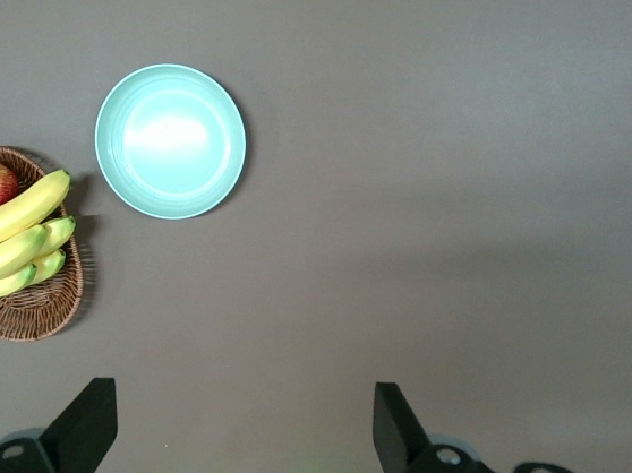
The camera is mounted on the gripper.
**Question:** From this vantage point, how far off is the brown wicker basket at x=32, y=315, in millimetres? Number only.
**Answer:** 641

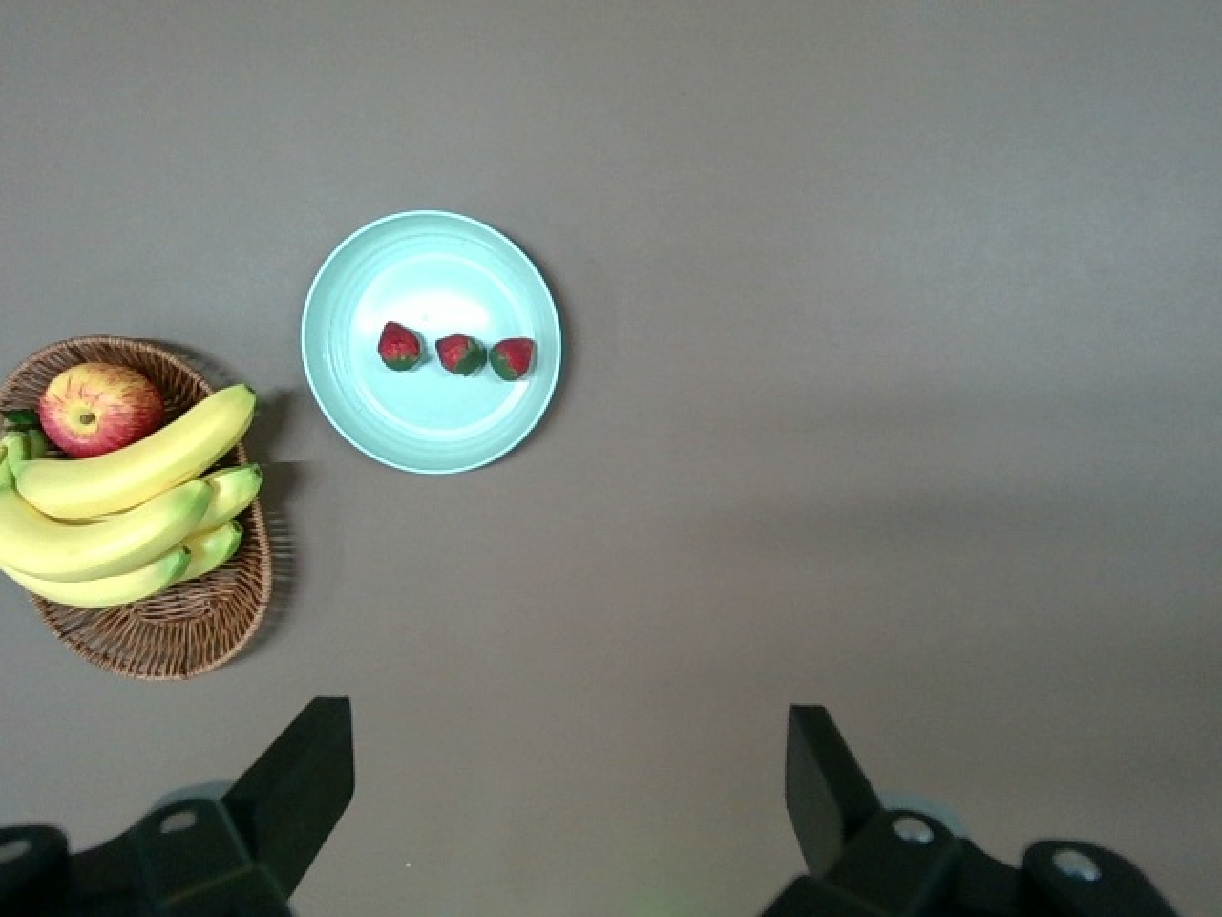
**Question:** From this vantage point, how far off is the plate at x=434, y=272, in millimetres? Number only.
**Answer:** 569

